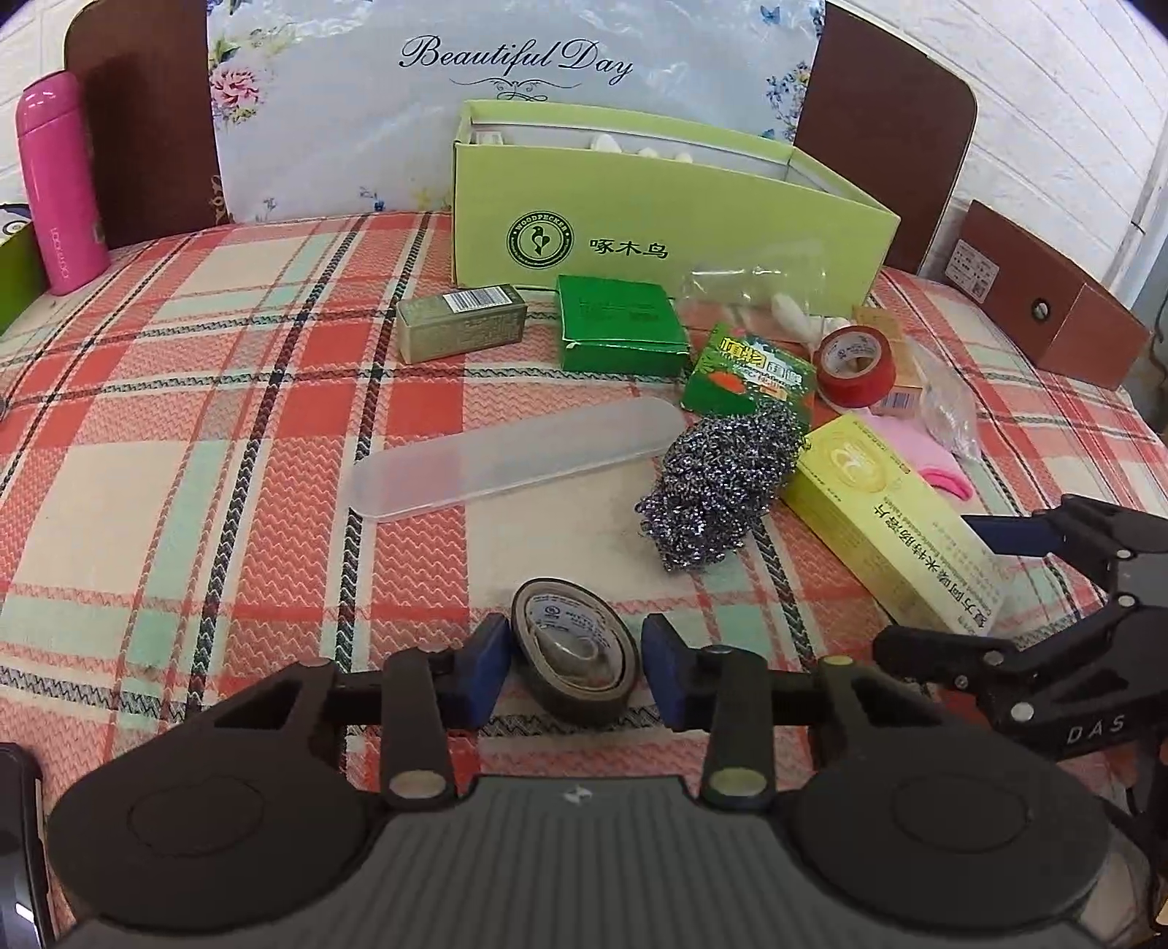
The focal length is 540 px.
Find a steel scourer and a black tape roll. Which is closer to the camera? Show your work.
Steel scourer: at (718, 482), depth ≈ 17.7 cm
Black tape roll: at (573, 658), depth ≈ 13.9 cm
Compare the depths: 13.9 < 17.7
Closer to the camera: black tape roll
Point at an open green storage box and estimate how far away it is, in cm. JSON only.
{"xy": [656, 198], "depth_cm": 25.7}
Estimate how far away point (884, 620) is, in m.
0.186
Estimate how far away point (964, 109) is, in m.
0.331
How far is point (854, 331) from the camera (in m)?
0.268
